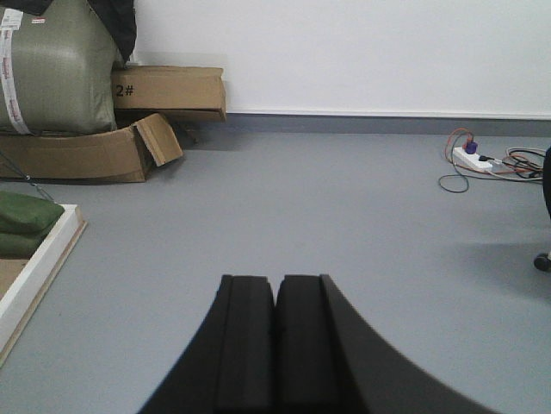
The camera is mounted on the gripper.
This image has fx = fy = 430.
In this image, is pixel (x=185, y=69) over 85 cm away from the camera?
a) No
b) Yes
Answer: b) Yes
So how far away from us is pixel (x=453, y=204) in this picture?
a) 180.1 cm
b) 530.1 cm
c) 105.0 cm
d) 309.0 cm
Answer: a) 180.1 cm
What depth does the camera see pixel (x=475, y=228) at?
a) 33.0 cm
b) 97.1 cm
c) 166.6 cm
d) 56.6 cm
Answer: c) 166.6 cm
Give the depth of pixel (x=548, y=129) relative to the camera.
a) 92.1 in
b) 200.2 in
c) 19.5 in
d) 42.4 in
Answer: a) 92.1 in
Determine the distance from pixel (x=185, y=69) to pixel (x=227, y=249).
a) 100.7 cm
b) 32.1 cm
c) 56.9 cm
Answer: a) 100.7 cm
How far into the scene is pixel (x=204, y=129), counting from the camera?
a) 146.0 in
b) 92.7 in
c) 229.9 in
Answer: b) 92.7 in
